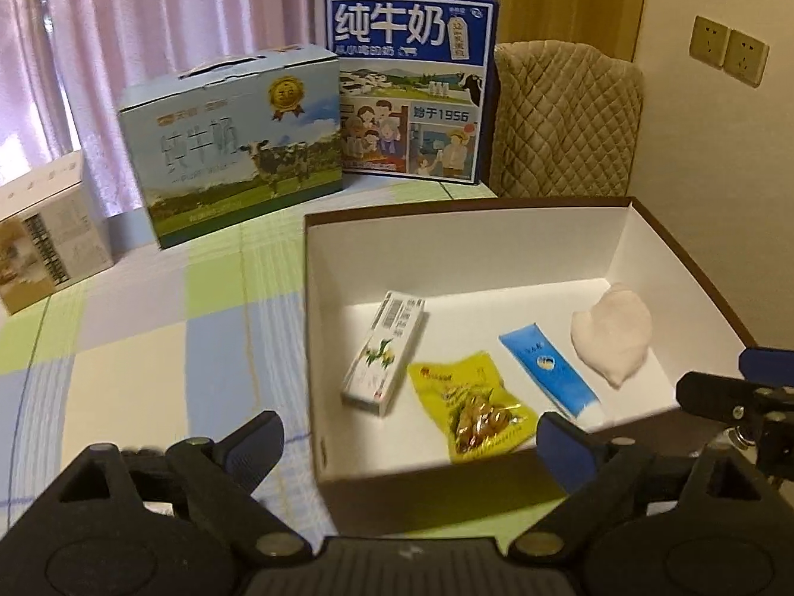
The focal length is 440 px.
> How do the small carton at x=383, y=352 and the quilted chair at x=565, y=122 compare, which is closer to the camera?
The small carton.
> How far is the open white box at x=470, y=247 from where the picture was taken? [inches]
17.1 in.
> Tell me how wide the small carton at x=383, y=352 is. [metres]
0.040 m.
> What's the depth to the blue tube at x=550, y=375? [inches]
15.5 in.
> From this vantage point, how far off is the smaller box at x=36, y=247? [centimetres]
40.3 cm.
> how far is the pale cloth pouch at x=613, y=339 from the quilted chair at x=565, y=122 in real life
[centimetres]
53.4 cm.
